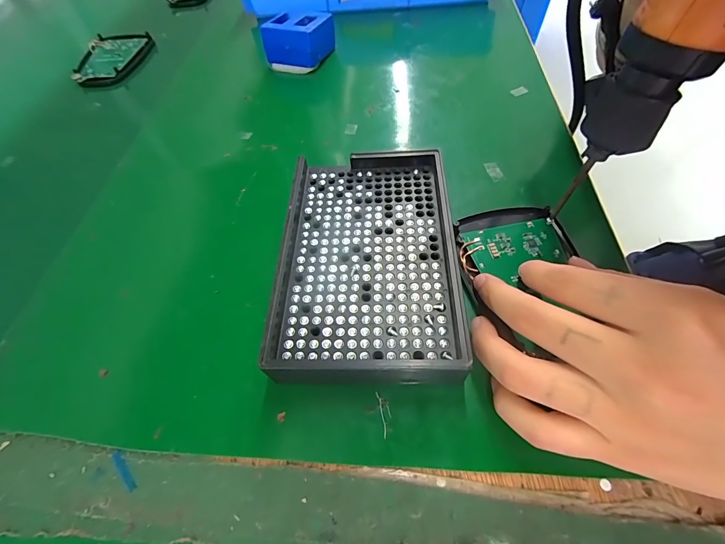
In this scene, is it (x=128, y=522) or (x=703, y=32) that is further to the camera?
(x=128, y=522)

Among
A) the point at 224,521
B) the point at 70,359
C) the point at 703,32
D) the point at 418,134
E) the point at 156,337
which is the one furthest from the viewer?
the point at 156,337

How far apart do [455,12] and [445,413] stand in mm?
425

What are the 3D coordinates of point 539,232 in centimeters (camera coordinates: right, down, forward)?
(10.0, -2.2, 19.1)

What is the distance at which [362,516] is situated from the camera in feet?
0.430

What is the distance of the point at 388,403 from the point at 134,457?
0.116 m

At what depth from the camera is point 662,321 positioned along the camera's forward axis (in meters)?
0.104

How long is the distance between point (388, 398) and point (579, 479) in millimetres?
81

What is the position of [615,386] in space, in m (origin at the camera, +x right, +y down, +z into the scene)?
(0.084, 0.038, 0.112)

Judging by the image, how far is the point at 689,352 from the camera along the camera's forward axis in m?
0.100

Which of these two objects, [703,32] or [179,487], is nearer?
[703,32]

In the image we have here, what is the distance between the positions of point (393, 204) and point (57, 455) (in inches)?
8.07

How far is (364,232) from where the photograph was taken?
0.191 m

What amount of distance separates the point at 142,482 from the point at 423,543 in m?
0.118

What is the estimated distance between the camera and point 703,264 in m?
0.290

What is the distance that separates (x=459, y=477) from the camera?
5.42 inches

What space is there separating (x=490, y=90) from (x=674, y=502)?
0.932 feet

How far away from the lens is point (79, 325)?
2.039 feet

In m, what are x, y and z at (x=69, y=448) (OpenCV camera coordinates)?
(-0.134, 0.081, 0.154)

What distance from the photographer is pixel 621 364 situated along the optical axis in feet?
0.364

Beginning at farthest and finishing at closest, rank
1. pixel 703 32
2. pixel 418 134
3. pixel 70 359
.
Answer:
pixel 70 359, pixel 418 134, pixel 703 32

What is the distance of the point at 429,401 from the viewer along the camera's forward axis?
0.503 feet

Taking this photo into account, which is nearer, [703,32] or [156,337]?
[703,32]
